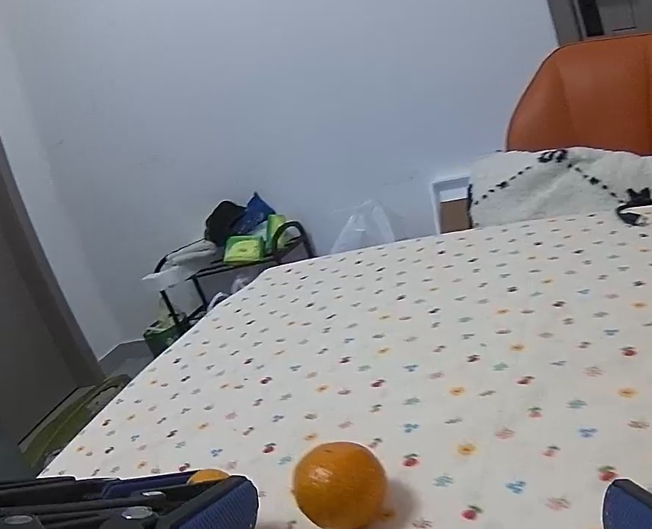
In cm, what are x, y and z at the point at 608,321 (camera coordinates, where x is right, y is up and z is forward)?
(15.8, -2.9, 28.2)

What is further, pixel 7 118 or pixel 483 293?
pixel 7 118

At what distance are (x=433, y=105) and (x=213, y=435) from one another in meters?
1.524

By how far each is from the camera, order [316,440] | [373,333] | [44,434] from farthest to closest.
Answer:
[44,434] > [373,333] > [316,440]

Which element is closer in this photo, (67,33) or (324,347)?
(324,347)

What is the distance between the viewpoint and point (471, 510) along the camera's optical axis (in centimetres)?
19.3

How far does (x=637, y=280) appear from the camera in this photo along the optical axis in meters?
0.314

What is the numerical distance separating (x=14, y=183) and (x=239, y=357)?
250.2cm

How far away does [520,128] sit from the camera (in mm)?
881

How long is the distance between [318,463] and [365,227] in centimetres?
145.2

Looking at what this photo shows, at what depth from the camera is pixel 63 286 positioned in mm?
2575

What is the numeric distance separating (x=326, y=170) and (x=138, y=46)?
38.03 inches

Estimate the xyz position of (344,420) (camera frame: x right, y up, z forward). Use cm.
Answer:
(0.9, -8.2, 28.5)

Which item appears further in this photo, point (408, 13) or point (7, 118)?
point (7, 118)

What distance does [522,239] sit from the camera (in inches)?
17.65

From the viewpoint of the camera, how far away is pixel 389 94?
5.604ft

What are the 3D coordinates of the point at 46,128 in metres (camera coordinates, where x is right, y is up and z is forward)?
(-1.396, 0.706, 2.426)

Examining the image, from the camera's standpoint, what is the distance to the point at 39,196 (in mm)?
2506

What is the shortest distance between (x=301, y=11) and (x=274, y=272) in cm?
141.1

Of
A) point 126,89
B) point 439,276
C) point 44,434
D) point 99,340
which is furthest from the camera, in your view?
point 99,340

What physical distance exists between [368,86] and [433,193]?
409 millimetres

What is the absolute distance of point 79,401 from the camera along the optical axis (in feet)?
8.303

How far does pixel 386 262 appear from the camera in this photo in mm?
503
